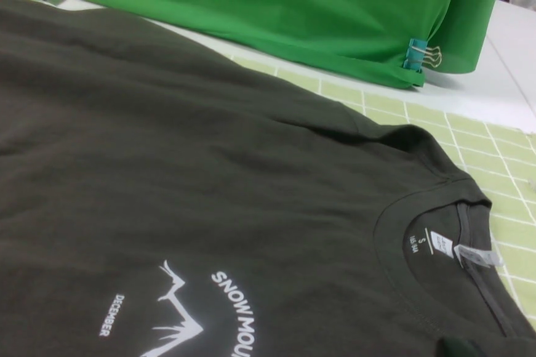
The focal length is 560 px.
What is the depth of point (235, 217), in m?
0.35
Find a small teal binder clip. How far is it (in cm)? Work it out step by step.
Pixel: (420, 54)
Endpoints: (419, 71), (427, 41)
Size in the image = √((427 - 419)² + (71 - 41)²) = 31 px
Real size ≈ 3.1 cm
Depth = focal length × real size / size in the image = 560 × 3.1 / 31 = 56.0 cm
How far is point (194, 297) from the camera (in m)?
0.29
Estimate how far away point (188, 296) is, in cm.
29.0
